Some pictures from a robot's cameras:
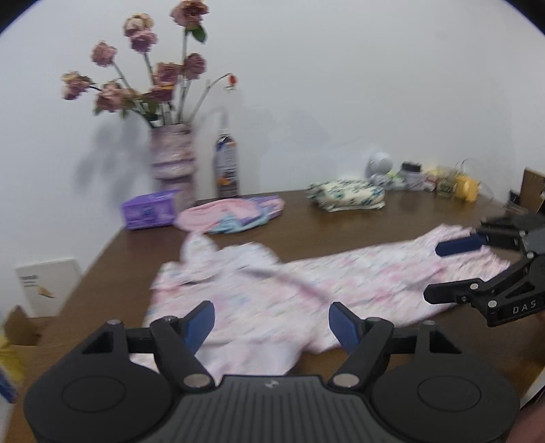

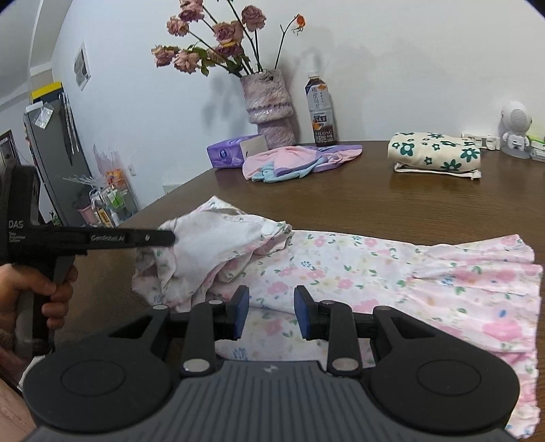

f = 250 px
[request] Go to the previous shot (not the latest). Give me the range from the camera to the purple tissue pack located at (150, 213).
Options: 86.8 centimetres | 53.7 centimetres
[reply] 53.7 centimetres
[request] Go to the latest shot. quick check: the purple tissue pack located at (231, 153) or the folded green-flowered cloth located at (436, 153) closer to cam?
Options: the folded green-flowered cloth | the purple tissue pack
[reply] the folded green-flowered cloth
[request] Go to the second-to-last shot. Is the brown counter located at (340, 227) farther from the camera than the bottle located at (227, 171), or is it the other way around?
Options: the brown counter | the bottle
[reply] the bottle
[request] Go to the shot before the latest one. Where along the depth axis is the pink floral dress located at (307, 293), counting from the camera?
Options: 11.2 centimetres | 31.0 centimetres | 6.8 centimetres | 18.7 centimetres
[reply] 31.0 centimetres
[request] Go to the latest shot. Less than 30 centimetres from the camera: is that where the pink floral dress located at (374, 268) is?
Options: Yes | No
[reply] Yes
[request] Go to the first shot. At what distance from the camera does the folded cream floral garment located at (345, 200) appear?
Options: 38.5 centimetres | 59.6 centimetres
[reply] 59.6 centimetres
